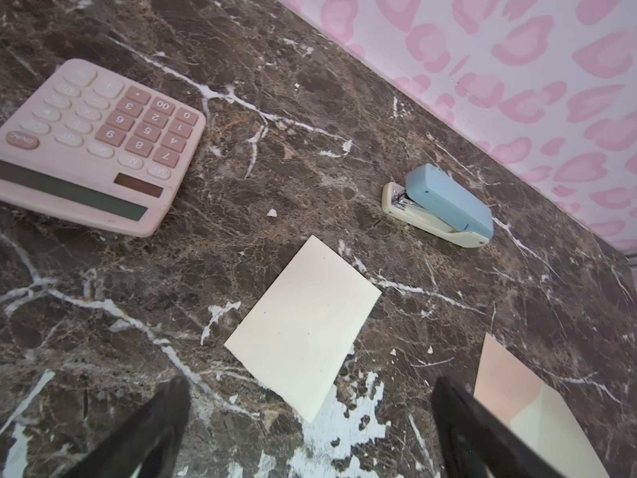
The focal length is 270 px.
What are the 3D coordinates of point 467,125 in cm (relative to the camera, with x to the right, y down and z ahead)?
(26.6, -18.9, 48.6)

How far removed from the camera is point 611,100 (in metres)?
0.406

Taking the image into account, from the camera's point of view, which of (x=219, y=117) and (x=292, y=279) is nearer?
(x=292, y=279)

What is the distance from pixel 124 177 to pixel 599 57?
581 mm

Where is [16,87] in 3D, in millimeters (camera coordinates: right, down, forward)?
(-251, -118, 213)

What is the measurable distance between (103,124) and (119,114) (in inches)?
0.58

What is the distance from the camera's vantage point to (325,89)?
1.195ft

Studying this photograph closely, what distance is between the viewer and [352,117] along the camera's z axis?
370mm

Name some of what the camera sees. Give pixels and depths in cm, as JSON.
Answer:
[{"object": "pink calculator", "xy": [82, 144], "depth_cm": 20.1}]

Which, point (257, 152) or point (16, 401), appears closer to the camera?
point (16, 401)

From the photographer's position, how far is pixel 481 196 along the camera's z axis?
441mm

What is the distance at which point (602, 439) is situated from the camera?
39.3cm

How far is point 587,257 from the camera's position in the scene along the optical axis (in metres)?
0.528

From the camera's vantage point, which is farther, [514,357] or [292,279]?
[514,357]

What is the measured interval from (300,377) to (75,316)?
177mm

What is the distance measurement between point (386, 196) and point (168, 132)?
0.247 m

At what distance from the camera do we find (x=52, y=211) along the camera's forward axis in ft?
0.542

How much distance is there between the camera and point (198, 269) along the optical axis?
0.233m
